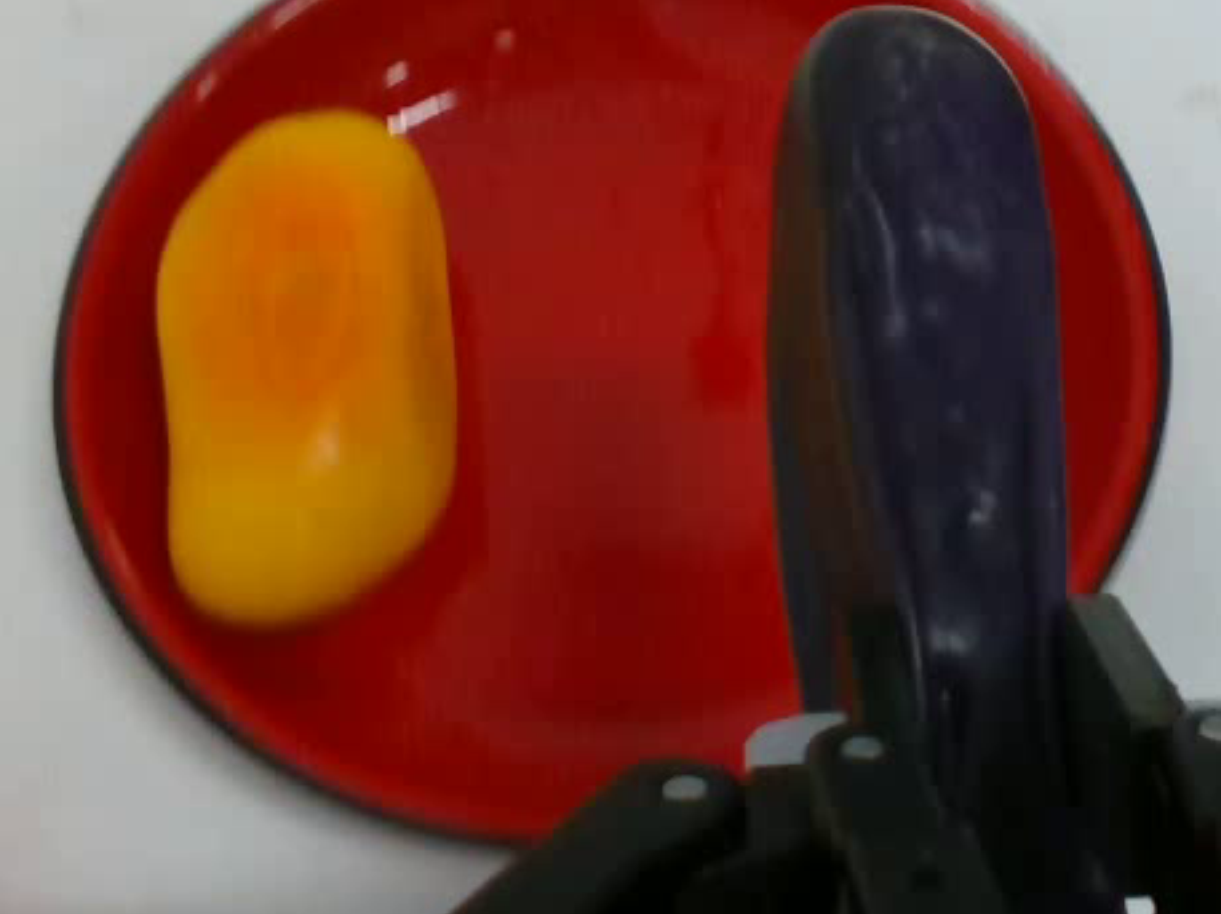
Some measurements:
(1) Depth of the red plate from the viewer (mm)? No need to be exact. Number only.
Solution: 370
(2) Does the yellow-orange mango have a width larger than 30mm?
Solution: Yes.
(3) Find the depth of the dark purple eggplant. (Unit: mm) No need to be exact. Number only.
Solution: 196
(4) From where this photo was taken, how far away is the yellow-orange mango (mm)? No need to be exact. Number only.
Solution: 340
